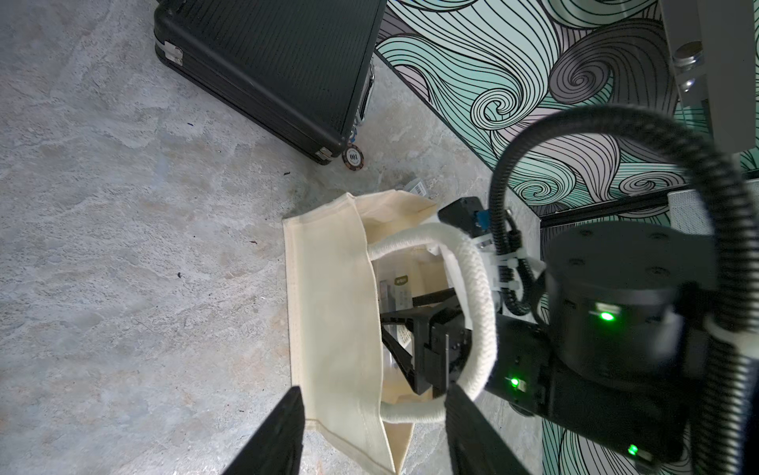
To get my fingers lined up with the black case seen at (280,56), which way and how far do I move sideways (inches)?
4.3 inches to the left
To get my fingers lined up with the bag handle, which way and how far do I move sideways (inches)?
2.2 inches to the right
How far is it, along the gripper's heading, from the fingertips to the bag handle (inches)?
1.5 inches
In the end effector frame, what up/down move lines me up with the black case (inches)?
5.1 inches up
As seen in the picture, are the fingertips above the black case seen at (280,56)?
no
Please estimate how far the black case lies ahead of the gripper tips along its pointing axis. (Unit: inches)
12.0 inches
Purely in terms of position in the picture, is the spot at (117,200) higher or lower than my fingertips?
higher
